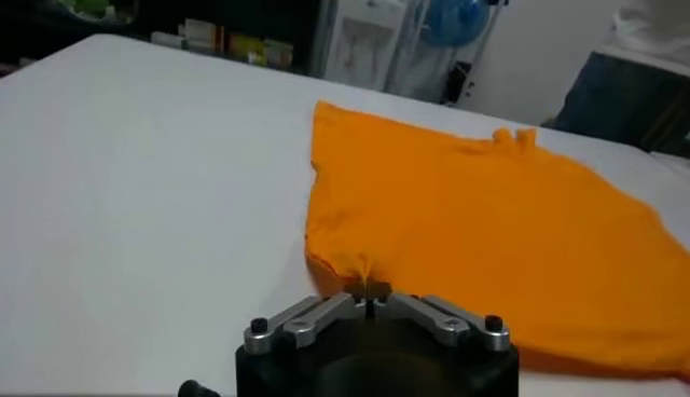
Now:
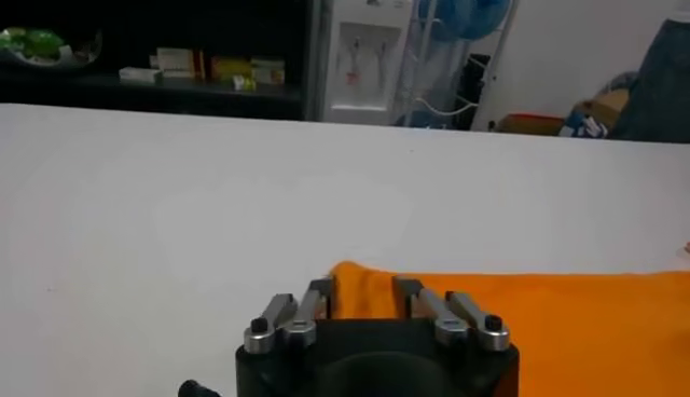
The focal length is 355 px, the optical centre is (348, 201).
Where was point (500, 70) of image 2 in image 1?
[479, 78]
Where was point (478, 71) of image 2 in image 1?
[460, 77]
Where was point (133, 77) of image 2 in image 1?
[162, 40]
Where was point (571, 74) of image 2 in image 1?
[546, 92]
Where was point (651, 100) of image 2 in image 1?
[572, 110]
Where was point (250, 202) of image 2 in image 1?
[253, 105]
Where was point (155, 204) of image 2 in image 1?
[203, 97]
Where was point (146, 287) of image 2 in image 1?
[200, 124]
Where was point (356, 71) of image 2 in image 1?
[352, 61]
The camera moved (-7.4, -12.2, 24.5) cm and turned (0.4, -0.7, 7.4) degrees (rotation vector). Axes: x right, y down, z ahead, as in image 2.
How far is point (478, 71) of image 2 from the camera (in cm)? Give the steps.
Same point in image 1: (460, 77)
Lens distortion: small
With the camera's turn undone = (460, 77) rotated by (-0.4, 0.7, -7.4) degrees = (448, 66)
Shift in x = 448 - 478 = -30 px
Pixels from centre = 448 - 348 = 100 px
Depth = (focal length * move right - pixels from centre * move ahead) / shift = (355 * (-7.4) - 100 * 24.5) / (-30) = (-2627 - 2450) / (-30) = -5077 / (-30) = 169.2 cm
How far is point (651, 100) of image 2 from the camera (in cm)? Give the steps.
Same point in image 1: (572, 110)
Lens distortion: small
With the camera's turn undone = (572, 110) rotated by (-0.4, 0.7, -7.4) degrees = (564, 83)
Shift in x = 564 - 651 = -87 px
Pixels from centre = 564 - 348 = 216 px
Depth = (focal length * move right - pixels from centre * move ahead) / shift = (355 * (-7.4) - 216 * 24.5) / (-87) = (-2627 - 5292) / (-87) = -7919 / (-87) = 91.0 cm
